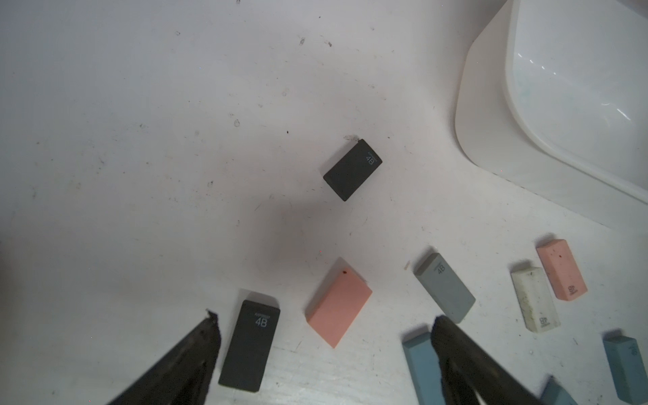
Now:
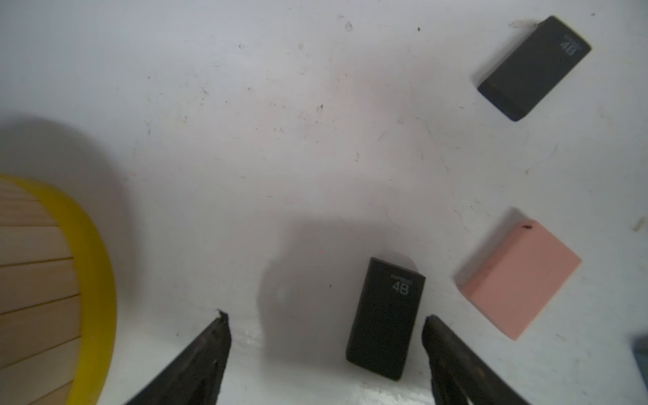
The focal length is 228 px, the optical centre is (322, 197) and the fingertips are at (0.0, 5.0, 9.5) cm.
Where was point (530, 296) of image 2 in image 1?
[343, 318]
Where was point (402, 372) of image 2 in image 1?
[260, 385]
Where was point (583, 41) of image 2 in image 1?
[378, 156]
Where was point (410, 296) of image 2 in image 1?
[268, 327]
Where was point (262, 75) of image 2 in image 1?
[160, 153]
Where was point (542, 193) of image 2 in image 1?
[358, 247]
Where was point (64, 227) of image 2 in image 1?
out of view
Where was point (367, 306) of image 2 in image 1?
[236, 339]
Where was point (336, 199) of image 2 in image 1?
[219, 256]
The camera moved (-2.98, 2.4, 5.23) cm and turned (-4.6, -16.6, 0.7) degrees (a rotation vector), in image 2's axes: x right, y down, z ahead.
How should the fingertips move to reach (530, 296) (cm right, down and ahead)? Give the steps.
Same point in image 1: (343, 318)
Lens distortion: small
Without the rotation = (343, 318) rotated by (4.6, 16.6, -0.7) degrees = (413, 302)
Shift in x = 413 - 530 = -117 px
Pixels from centre = 413 - 322 = 91 px
Depth = (focal length * move right - pixels from centre * move ahead) / shift = (228 * (-2.98) - 91 * 5.23) / (-117) = (-679.44 - 475.93) / (-117) = -1155.37 / (-117) = 9.9 cm
Right of the camera ~ 9.1 cm
Down from the camera ~ 4.0 cm
From the fingertips = (right, down, depth) - fingertips = (9.1, 4.0, 9.9) - (0.0, 5.0, 9.5) = (9.1, -1.0, 0.4) cm
Between the fingers? no
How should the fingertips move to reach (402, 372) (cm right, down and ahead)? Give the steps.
Same point in image 1: (260, 385)
Lens distortion: small
Without the rotation = (260, 385) rotated by (4.6, 16.6, -0.7) degrees = (331, 351)
Shift in x = 331 - 402 = -71 px
Pixels from centre = 331 - 322 = 9 px
Depth = (focal length * move right - pixels from centre * move ahead) / shift = (228 * (-2.98) - 9 * 5.23) / (-71) = (-679.44 - 47.07) / (-71) = -726.51 / (-71) = 10.2 cm
Right of the camera ~ 3.6 cm
Down from the camera ~ 7.3 cm
From the fingertips = (right, down, depth) - fingertips = (3.6, 7.3, 10.2) - (0.0, 5.0, 9.5) = (3.6, 2.3, 0.7) cm
Between the fingers? no
